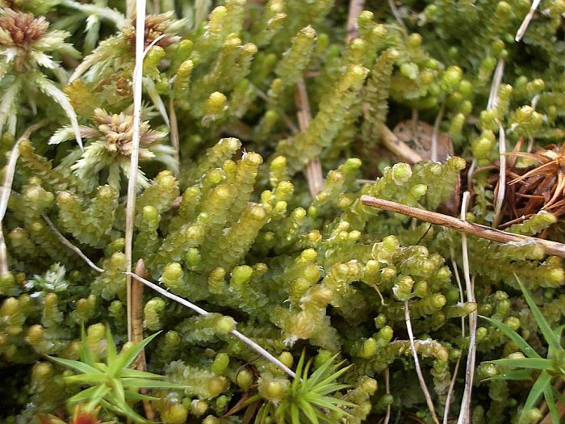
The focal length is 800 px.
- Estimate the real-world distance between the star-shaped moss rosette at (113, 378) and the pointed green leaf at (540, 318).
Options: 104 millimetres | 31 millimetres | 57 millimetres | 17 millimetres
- 57 millimetres
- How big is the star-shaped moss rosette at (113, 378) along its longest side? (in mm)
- 18 millimetres
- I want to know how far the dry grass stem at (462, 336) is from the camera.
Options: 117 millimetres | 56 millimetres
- 117 millimetres
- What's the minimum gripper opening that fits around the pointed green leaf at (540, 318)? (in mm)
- 1 millimetre
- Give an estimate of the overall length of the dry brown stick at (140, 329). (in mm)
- 22 millimetres
